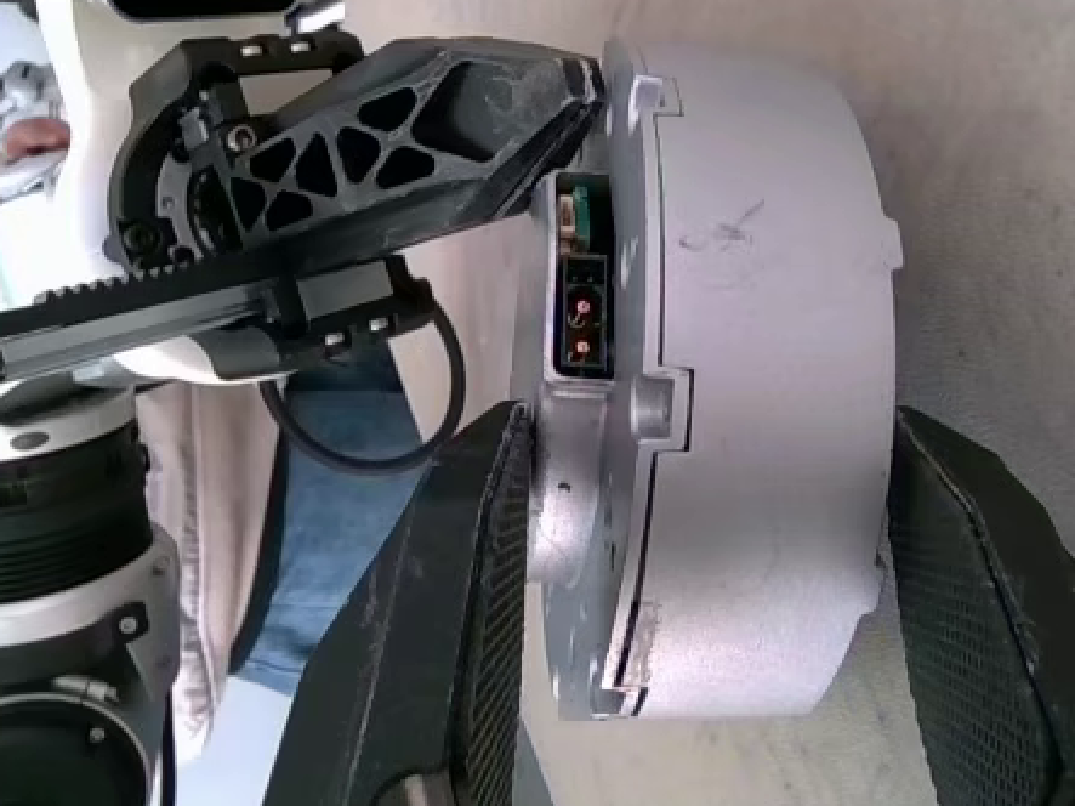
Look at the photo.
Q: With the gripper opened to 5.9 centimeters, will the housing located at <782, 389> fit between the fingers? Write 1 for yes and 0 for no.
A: 1
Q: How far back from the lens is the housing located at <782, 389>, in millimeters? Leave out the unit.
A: 84
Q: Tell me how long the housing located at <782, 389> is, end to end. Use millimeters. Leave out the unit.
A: 66
